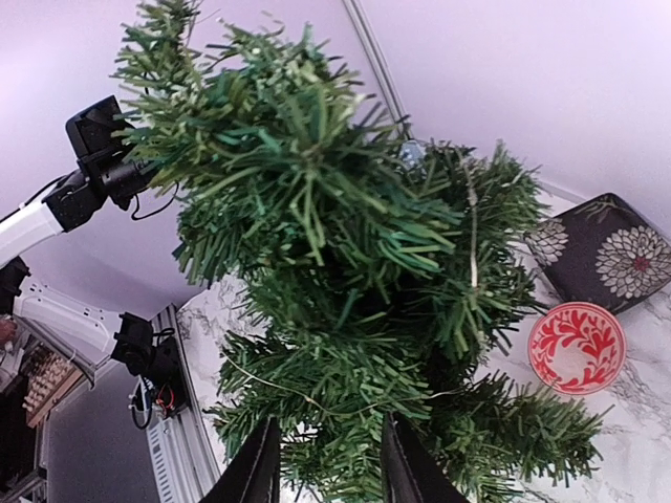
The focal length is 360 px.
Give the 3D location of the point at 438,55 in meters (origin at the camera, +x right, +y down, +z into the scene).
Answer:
(0.220, -0.381, 0.619)

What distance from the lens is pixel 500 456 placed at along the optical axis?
153 millimetres

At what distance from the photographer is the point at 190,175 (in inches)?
3.79

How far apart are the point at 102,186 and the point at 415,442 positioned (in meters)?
0.446

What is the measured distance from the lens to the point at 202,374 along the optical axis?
0.605 meters

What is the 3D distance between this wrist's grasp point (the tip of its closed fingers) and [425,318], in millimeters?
56

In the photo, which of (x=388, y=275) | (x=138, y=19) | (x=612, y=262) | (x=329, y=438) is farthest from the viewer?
(x=138, y=19)

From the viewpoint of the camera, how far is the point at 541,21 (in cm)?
38.2

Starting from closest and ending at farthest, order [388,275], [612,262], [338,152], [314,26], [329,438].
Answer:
[338,152] < [388,275] < [329,438] < [612,262] < [314,26]

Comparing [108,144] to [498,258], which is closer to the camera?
[498,258]

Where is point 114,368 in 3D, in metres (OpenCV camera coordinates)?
(-0.506, 0.286, 0.729)

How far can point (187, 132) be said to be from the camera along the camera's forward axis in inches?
3.63

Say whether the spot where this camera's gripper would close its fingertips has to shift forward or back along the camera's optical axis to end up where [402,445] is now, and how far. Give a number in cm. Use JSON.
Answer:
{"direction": "back", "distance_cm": 1.9}

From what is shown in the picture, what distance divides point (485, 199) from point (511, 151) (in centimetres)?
58.4

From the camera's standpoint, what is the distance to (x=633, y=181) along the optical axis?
1.320ft

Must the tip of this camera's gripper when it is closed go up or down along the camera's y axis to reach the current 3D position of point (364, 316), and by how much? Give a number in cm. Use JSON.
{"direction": "up", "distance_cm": 2.8}

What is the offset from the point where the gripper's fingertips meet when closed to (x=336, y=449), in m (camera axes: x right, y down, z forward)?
(0.003, 0.035, 0.047)

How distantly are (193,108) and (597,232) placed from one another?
566 millimetres

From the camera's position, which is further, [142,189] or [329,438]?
[142,189]

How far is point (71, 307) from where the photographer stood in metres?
0.496

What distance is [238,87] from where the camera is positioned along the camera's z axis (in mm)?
89

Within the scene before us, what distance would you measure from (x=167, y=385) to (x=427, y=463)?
656 mm

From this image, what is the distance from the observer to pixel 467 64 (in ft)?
1.876

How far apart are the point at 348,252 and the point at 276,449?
0.066m

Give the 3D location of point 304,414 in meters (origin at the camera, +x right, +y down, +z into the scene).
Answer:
(-0.010, 0.075, 0.151)

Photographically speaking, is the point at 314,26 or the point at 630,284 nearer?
the point at 630,284

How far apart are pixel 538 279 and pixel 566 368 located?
150 millimetres
